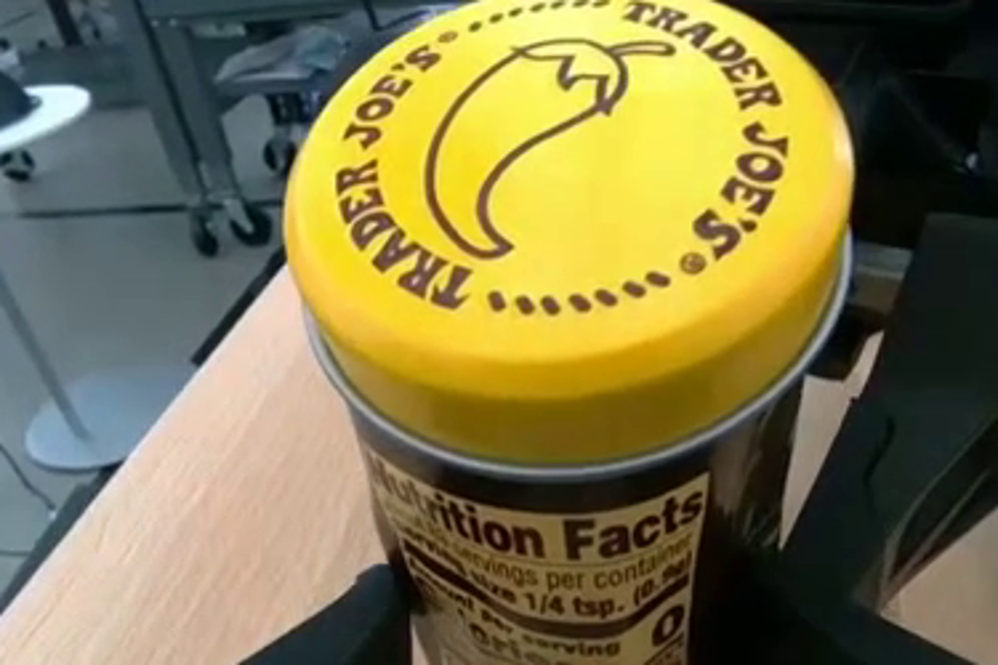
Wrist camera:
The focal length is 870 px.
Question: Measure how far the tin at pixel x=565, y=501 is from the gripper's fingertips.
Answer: Roughly 4.2 cm.

